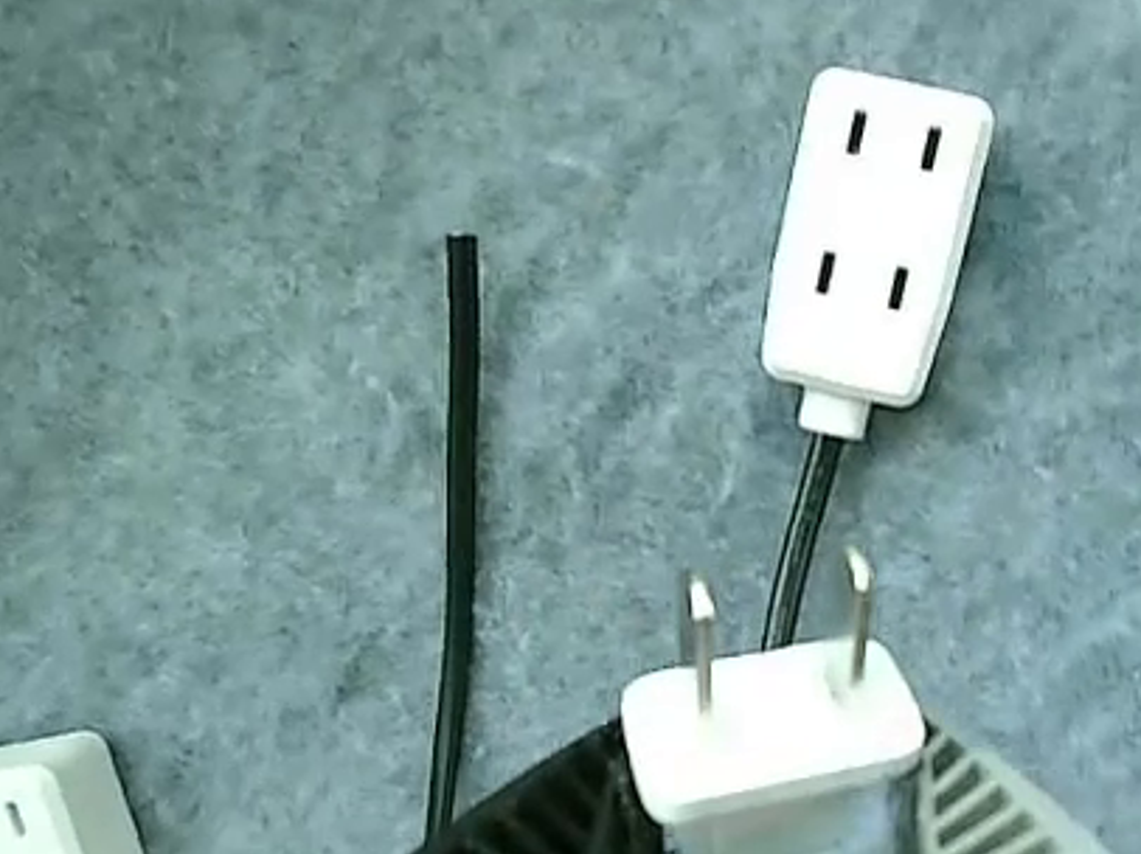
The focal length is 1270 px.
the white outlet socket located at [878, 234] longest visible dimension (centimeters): 5.0
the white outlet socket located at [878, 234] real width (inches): 1.2
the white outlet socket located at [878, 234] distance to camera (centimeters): 20.3
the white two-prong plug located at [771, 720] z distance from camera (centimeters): 11.1
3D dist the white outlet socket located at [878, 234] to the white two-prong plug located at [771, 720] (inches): 4.5
